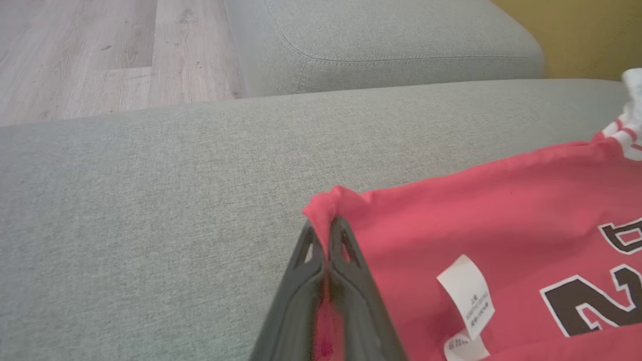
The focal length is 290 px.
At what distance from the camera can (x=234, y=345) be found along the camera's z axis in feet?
0.431

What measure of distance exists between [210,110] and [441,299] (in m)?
0.238

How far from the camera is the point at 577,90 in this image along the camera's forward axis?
1.235 feet

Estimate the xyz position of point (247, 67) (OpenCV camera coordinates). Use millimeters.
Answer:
(-150, -230, 605)

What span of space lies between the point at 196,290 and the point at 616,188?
12.01 inches

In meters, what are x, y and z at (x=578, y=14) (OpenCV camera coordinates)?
(0.499, -0.322, 0.543)

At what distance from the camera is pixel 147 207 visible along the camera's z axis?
0.586 ft

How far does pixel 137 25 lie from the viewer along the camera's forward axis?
108.6 cm

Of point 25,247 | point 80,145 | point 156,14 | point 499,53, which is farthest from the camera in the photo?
point 156,14

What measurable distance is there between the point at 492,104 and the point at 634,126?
0.411 ft

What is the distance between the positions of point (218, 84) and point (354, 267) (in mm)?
945

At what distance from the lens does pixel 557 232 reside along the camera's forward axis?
0.579 ft

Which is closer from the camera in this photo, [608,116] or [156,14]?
[608,116]

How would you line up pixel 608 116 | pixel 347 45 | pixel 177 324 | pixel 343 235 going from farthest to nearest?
pixel 347 45 → pixel 608 116 → pixel 177 324 → pixel 343 235

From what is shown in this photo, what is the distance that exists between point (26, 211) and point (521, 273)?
1.013ft

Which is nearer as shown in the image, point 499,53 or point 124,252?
point 124,252

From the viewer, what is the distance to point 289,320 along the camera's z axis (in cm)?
6.1

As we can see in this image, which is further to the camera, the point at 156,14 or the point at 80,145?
the point at 156,14

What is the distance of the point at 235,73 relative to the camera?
3.130 feet

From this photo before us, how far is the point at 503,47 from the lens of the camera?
514mm

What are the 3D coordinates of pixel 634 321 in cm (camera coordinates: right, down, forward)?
(18.9, 8.4, 15.3)

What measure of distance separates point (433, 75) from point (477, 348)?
43.6 centimetres

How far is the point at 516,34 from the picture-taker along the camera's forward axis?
549mm
